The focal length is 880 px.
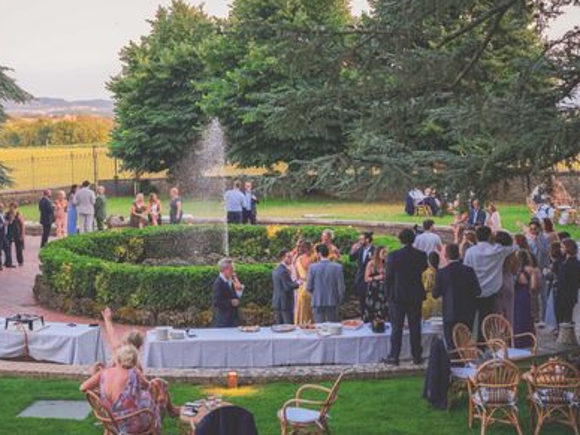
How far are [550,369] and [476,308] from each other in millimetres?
1870

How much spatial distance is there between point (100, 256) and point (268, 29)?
38.5ft

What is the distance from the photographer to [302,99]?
793 centimetres

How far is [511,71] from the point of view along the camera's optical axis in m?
10.7

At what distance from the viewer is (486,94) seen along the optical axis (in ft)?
26.0

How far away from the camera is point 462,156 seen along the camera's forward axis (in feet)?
24.6

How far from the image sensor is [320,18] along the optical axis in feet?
124

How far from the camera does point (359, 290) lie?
41.8 ft

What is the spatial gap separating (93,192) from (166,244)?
15.8 feet

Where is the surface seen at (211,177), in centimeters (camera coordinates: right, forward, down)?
(-396, 4407, -204)

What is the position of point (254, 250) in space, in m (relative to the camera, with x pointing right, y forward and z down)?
(-0.76, 18.94, 0.71)

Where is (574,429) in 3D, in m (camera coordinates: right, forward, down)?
(2.63, 8.31, 1.96)

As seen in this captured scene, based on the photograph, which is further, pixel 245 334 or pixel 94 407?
pixel 245 334

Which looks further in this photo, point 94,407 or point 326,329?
point 326,329

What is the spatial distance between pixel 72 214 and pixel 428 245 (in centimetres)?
1233

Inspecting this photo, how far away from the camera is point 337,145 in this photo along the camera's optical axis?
3755 cm

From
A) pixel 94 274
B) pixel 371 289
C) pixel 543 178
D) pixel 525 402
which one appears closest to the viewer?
pixel 543 178

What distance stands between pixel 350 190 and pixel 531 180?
63.3 inches

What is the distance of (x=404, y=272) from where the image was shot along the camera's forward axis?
10.2 m

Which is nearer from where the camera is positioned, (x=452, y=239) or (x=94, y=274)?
(x=94, y=274)

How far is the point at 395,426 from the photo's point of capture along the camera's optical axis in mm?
8691

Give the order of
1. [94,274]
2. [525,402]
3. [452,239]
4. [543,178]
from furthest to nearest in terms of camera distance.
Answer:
[452,239] → [94,274] → [525,402] → [543,178]

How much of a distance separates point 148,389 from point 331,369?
304 cm
